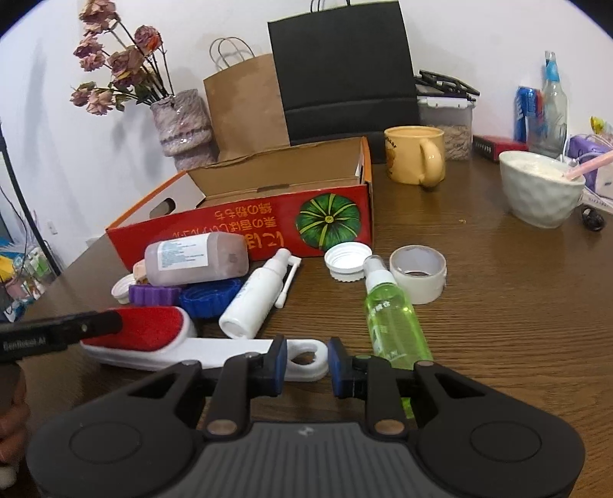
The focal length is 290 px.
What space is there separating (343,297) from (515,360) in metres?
0.142

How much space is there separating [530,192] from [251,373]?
31.6 cm

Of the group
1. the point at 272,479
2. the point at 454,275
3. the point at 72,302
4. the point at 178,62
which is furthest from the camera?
the point at 178,62

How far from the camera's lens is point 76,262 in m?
0.459

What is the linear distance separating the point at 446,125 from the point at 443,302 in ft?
1.336

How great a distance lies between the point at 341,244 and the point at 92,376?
0.271 m

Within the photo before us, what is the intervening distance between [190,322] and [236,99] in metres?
0.545

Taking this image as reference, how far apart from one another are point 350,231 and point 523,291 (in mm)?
166

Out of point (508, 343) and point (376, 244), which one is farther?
point (376, 244)

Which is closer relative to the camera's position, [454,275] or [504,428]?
[504,428]

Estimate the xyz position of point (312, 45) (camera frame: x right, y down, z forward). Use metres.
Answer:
(0.010, -0.420, 0.392)

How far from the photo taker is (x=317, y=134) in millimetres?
502

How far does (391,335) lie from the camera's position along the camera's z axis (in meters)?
0.154

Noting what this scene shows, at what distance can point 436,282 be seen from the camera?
195 millimetres

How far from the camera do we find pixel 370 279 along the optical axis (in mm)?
204

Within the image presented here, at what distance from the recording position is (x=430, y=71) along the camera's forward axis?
442 millimetres

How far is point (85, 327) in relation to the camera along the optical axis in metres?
0.159

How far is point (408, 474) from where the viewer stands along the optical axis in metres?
0.040

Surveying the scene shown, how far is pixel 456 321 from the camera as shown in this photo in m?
0.184

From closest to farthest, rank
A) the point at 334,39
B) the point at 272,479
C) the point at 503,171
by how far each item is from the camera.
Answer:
1. the point at 272,479
2. the point at 503,171
3. the point at 334,39

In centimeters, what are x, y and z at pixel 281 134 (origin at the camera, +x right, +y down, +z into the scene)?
(-5.4, -29.6, 54.4)

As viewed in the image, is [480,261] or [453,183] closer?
[480,261]

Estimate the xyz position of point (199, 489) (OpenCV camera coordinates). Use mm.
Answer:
(-18, 36, 36)
